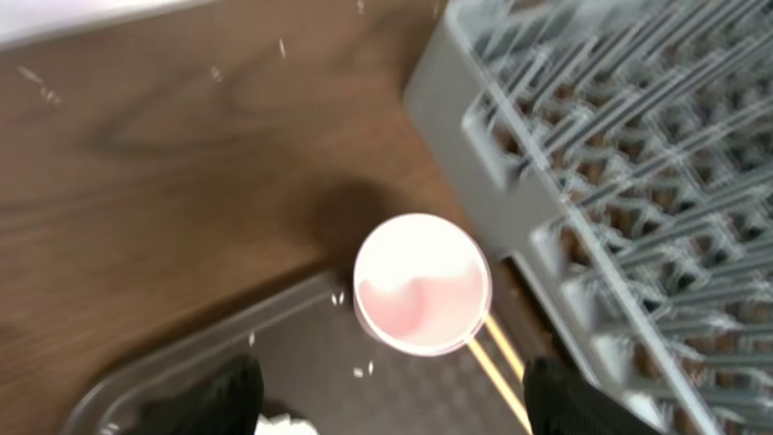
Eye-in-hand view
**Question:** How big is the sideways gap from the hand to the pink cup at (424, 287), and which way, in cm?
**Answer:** right: 1.9

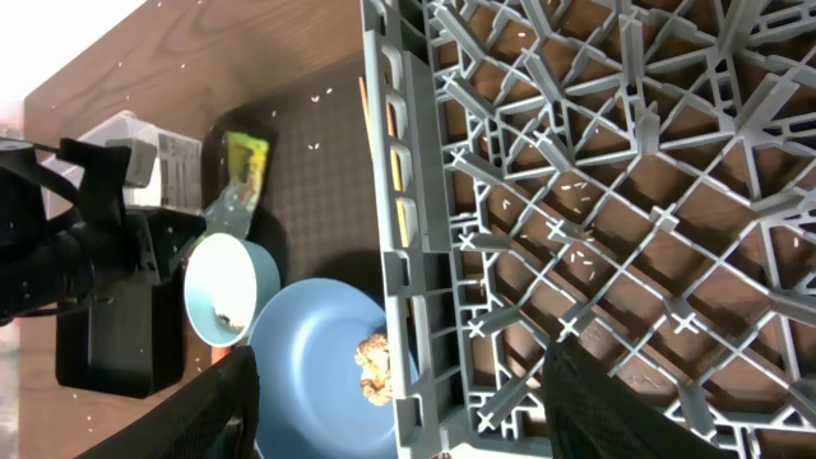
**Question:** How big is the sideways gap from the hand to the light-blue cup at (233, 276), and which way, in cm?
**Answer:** left: 19.5

